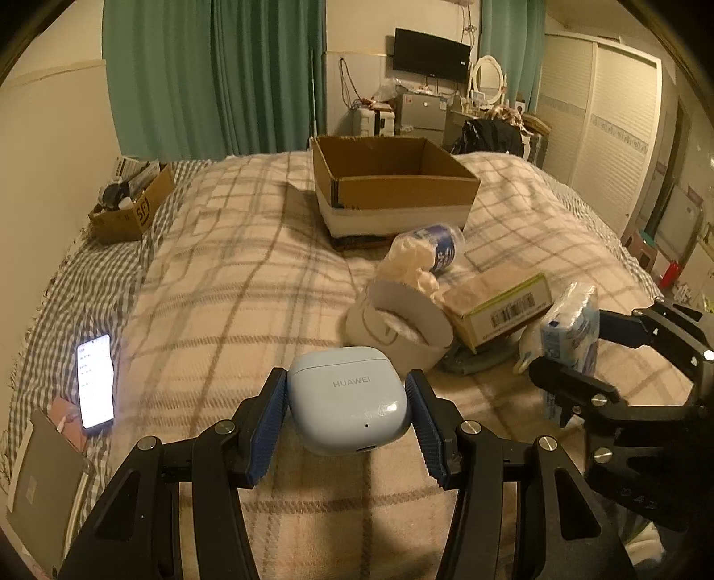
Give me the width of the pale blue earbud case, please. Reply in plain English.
The estimated width of the pale blue earbud case is 4.4 centimetres.
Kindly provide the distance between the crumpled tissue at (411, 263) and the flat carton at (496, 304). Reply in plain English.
In the real scene, the crumpled tissue and the flat carton are separated by 12.3 centimetres, point to point.
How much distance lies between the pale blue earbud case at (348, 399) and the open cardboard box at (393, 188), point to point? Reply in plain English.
distance from the pale blue earbud case to the open cardboard box is roughly 28.3 centimetres
